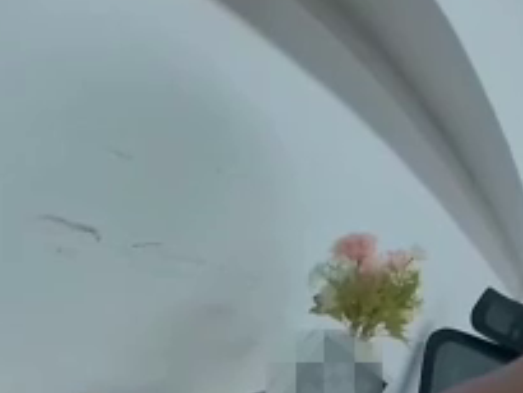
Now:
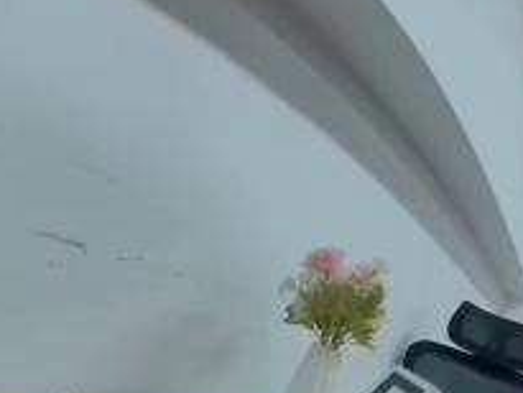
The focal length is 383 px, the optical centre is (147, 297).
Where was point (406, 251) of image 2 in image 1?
[432, 236]
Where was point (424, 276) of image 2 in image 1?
[448, 262]
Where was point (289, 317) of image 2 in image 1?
[317, 307]
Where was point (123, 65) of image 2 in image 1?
[137, 33]
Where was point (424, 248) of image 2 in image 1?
[448, 234]
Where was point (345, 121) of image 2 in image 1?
[371, 98]
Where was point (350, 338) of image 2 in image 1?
[382, 329]
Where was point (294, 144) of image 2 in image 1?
[319, 121]
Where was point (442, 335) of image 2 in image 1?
[465, 323]
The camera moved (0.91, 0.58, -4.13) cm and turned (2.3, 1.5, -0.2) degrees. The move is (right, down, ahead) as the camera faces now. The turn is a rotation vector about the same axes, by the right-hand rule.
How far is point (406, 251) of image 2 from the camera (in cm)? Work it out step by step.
Match in image 1: (432, 236)
Lens distortion: too large to triangulate
Depth by eye ≈ 98.3 cm
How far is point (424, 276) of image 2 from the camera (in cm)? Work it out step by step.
Match in image 1: (448, 262)
Lens distortion: too large to triangulate
Depth by eye ≈ 109.3 cm
